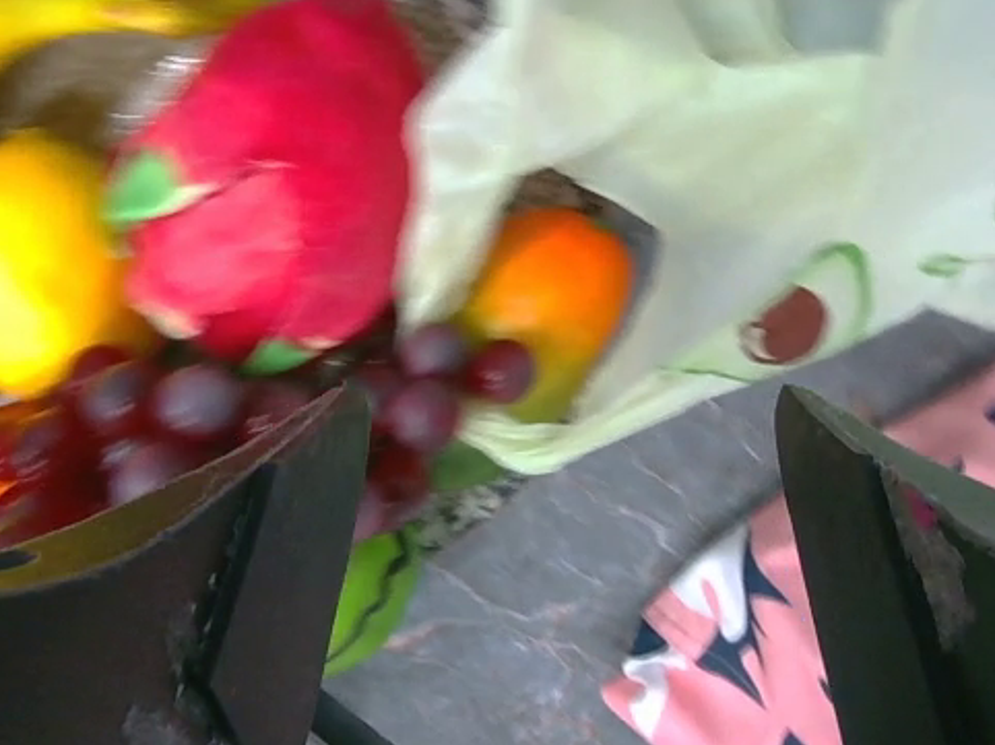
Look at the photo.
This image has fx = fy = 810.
From the camera's view, is it false that the glossy yellow plastic fruit near (23, 269) is to the left of the gripper?
=> No
Suppose the arm on whichever side of the frame is closer handles the glossy yellow plastic fruit near (23, 269). Is that the right-side arm?
=> No
Viewed in portrait after an anticlockwise quarter-turn, does the pale translucent plastic bag near (735, 79) lie toward the bottom or top?
=> Top
